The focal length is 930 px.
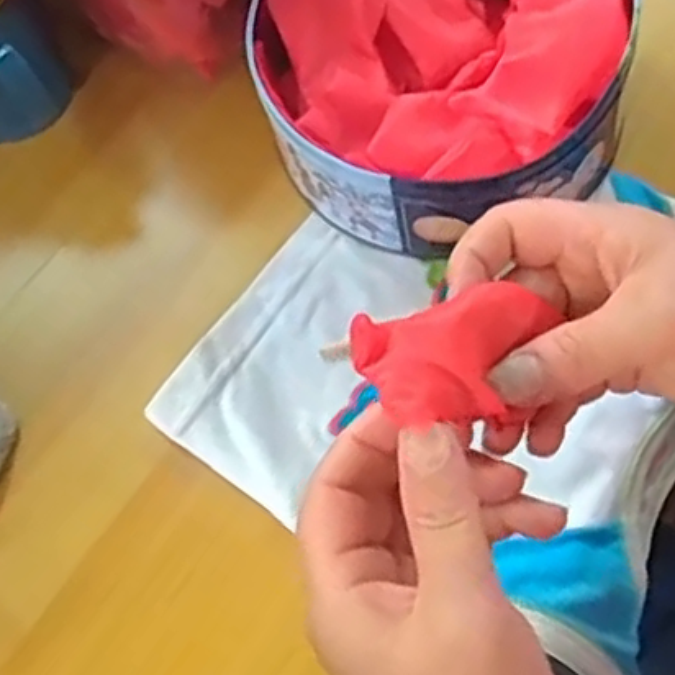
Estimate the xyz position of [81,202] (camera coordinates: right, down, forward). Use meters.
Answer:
(-0.136, -0.074, 0.509)

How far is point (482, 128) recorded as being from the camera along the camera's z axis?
41.4cm

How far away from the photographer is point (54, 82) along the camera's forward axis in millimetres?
495

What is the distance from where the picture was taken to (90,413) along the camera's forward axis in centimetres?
47.1

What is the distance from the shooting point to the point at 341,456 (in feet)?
1.058

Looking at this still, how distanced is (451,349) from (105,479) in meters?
0.215

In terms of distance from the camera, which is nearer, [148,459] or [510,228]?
[510,228]

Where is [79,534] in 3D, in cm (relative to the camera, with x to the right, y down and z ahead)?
(-11.5, 8.7, 45.1)

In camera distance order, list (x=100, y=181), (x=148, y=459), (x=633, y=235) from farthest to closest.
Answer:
(x=100, y=181) → (x=148, y=459) → (x=633, y=235)

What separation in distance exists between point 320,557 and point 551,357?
10.3 centimetres

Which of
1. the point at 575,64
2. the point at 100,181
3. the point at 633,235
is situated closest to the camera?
the point at 633,235

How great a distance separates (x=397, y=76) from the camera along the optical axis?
47.1 cm

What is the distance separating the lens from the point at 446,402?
29.7 centimetres

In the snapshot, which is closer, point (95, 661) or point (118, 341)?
point (95, 661)

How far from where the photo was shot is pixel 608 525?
0.410m

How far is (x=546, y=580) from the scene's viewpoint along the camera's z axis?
15.62 inches

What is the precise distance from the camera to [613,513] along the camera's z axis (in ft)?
1.353

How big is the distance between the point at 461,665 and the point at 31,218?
13.43 inches

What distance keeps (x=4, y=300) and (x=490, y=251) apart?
27.1 centimetres

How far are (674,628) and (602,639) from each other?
2.41 inches

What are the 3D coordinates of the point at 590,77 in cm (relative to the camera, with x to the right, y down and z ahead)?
(11.8, -12.1, 41.6)

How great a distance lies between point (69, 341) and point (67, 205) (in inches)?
3.03

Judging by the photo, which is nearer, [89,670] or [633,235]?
[633,235]
